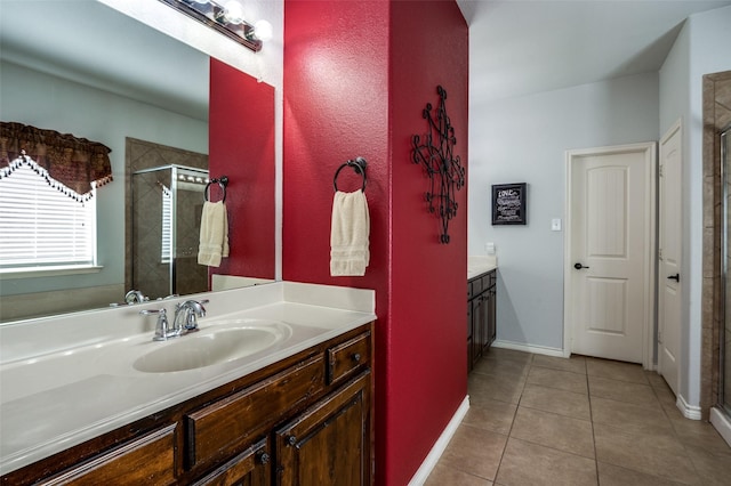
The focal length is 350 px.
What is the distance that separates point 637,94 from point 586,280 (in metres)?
1.75

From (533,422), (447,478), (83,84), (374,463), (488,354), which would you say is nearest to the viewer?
(83,84)

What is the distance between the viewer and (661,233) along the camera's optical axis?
2961mm

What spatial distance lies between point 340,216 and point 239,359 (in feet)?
2.33

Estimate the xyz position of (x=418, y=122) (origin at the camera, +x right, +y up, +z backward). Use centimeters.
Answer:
(26, 59, -170)

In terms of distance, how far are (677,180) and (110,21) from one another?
3417 mm

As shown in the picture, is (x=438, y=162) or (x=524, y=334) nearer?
(x=438, y=162)

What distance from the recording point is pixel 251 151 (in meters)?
1.70

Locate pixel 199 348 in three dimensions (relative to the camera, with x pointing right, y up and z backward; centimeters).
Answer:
(-57, -36, -120)

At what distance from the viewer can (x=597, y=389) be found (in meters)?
2.76

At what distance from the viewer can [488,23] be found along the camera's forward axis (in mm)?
2420

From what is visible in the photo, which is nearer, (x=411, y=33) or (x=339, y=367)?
(x=339, y=367)

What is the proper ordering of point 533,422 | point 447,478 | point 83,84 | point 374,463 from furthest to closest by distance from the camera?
point 533,422 > point 447,478 > point 374,463 > point 83,84

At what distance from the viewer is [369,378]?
4.66ft

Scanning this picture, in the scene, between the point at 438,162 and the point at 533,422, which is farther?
the point at 533,422

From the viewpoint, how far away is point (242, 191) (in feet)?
5.48

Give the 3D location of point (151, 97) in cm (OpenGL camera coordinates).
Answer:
(-79, 54, -129)

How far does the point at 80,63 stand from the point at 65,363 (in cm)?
90

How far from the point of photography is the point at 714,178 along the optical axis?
2.22 metres

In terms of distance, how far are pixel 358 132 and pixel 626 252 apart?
3.07 metres

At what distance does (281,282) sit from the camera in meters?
1.73

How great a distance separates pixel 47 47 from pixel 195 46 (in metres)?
0.52

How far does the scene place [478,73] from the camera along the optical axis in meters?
3.16
